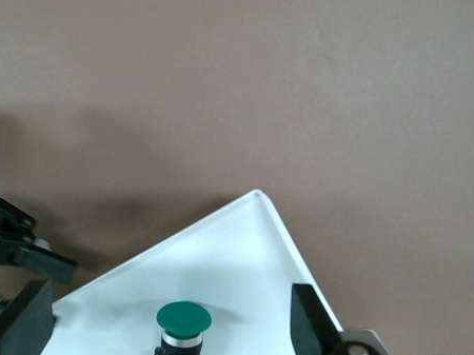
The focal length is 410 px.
(1) Check the distance from my fingertips to the green-capped button. [centimetres] Just the number.
Solution: 14.7
